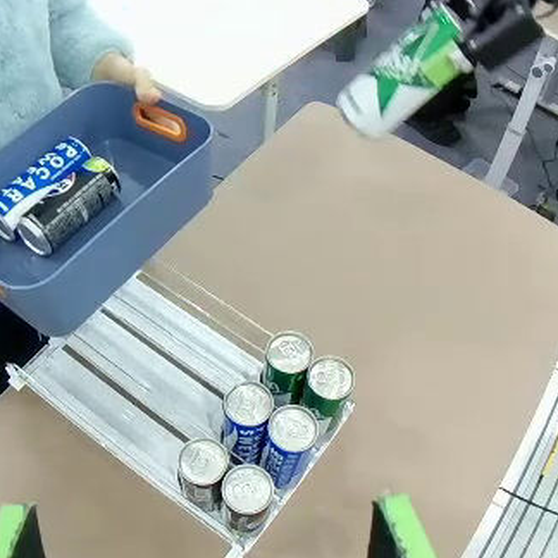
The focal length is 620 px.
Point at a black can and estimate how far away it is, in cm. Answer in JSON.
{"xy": [61, 214], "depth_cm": 62.9}
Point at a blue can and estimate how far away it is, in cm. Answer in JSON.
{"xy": [23, 193], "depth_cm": 65.5}
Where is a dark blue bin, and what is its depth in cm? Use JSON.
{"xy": [54, 291], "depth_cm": 56.0}
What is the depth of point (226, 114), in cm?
241.3
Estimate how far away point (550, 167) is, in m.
2.331
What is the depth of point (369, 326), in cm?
84.7
